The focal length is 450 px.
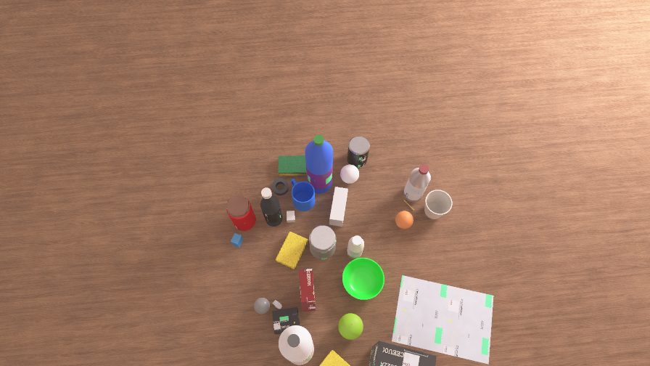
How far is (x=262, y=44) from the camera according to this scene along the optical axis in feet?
6.129

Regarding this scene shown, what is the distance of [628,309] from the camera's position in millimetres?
1437

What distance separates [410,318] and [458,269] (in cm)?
22.9

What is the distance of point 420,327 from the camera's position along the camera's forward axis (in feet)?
4.637

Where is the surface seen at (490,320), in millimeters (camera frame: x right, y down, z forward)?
(519, 432, 1422)

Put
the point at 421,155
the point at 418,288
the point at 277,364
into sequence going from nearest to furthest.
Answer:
the point at 277,364
the point at 418,288
the point at 421,155

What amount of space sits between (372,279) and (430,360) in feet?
1.110

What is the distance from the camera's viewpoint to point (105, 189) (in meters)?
1.602

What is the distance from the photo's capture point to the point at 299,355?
1144mm

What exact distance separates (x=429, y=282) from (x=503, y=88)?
84.2 cm

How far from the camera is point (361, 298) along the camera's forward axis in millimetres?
1423

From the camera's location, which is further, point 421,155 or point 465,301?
point 421,155

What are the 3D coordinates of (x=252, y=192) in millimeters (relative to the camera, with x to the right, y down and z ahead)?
(-255, 32, 1599)

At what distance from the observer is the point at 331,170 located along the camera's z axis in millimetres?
1476

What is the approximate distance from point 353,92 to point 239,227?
0.694 m

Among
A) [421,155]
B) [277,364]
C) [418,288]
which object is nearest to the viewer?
[277,364]

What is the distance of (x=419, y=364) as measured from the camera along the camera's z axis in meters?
1.193

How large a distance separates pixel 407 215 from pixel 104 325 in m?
1.026

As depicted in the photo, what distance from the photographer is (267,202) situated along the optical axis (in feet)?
4.544

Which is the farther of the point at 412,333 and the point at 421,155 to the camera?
the point at 421,155

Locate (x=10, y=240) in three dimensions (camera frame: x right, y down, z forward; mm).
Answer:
(-1061, 195, 1525)

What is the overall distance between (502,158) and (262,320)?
3.351 ft
